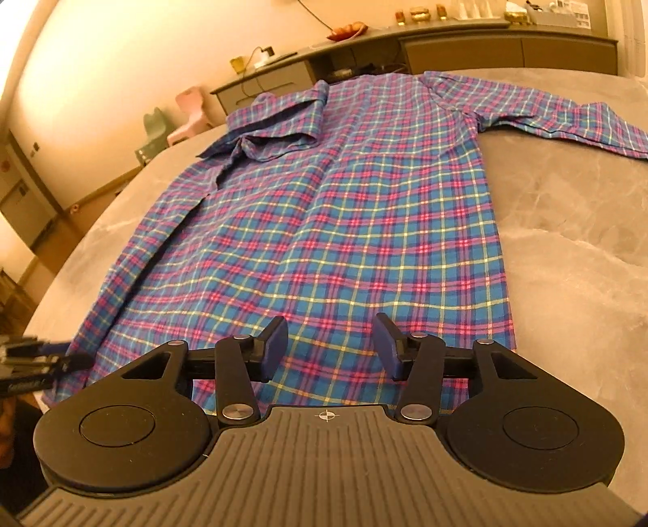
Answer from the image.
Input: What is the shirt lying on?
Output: A beige marbled tabletop
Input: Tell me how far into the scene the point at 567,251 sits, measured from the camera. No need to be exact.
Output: It's about 156 mm away.
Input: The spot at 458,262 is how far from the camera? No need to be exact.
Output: It's 178 mm away.
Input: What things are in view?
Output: A plaid shirt on a table, a black gripper, two small chairs, a red dish and a long cabinet are in view.
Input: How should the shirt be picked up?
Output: Pinch the fabric gently at an edge and lift slowly so it doesn't snag or bunch up.
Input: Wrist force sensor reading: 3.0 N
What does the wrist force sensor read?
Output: The wrist force sensor reads 3.0 N.
